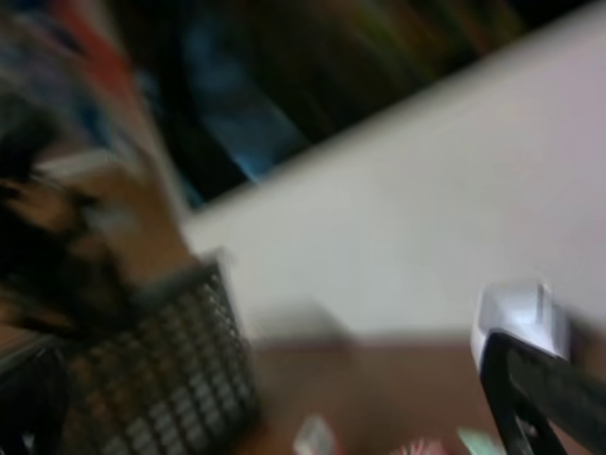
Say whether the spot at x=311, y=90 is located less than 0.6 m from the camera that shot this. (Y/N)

N.

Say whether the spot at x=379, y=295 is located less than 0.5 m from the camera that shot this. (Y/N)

N.

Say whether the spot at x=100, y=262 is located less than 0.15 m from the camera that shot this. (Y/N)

N.

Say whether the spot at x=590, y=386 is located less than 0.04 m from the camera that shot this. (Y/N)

N.

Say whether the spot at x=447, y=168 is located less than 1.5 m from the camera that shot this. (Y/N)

Y.

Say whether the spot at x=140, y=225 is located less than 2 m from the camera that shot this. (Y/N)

Y.

